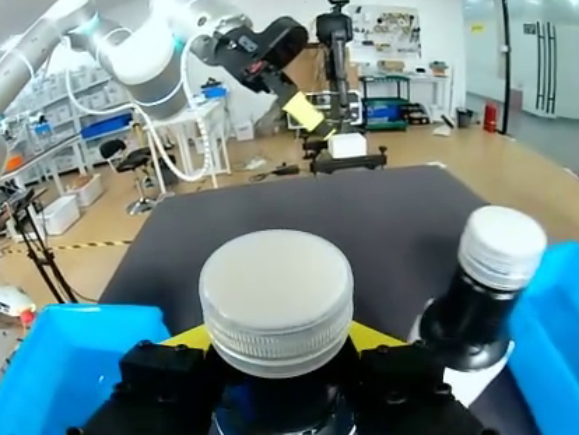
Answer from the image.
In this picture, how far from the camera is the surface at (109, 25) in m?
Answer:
about 0.45 metres
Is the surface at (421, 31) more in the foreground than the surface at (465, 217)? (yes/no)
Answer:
no
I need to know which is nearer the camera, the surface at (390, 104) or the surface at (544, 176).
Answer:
the surface at (544, 176)
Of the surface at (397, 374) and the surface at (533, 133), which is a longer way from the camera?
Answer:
the surface at (533, 133)
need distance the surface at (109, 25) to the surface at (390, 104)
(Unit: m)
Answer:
about 3.89 metres
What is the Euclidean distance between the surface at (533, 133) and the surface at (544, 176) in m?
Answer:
about 1.05 metres
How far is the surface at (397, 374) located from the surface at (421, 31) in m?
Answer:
about 5.06 metres
